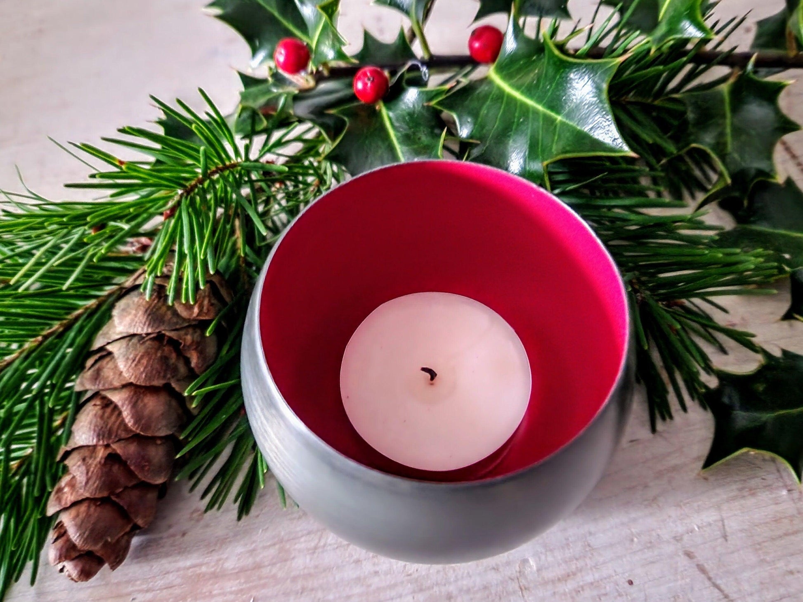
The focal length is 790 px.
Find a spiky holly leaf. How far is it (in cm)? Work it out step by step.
Location: (536, 108)
Edges: (440, 107), (610, 108)
Span in pixels = √((610 - 440)² + (108 - 107)²) = 170 px
Real span ≈ 3.3 cm
Distance from the camera = focal length × real span / span in pixels = 790 × 3.3 / 170 = 15.3 cm
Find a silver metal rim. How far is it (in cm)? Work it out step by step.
Location: (386, 477)
Edges: (264, 377), (630, 338)
Span in pixels = √((630 - 264)² + (377 - 338)²) = 368 px
Real span ≈ 5.6 cm
Distance from the camera = focal length × real span / span in pixels = 790 × 5.6 / 368 = 12.0 cm
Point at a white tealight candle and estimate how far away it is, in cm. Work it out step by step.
Location: (435, 381)
Edges: (341, 369), (528, 392)
Span in pixels = √((528 - 341)² + (392 - 369)²) = 188 px
Real span ≈ 4.2 cm
Distance from the camera = focal length × real span / span in pixels = 790 × 4.2 / 188 = 17.6 cm
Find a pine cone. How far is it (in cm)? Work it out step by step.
Location: (129, 422)
Edges: (72, 579), (213, 275)
Span in pixels = √((213 - 72)² + (579 - 275)²) = 335 px
Real span ≈ 6.5 cm
Distance from the camera = focal length × real span / span in pixels = 790 × 6.5 / 335 = 15.3 cm
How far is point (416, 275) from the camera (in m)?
0.18
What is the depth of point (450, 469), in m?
0.17
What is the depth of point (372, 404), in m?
0.17
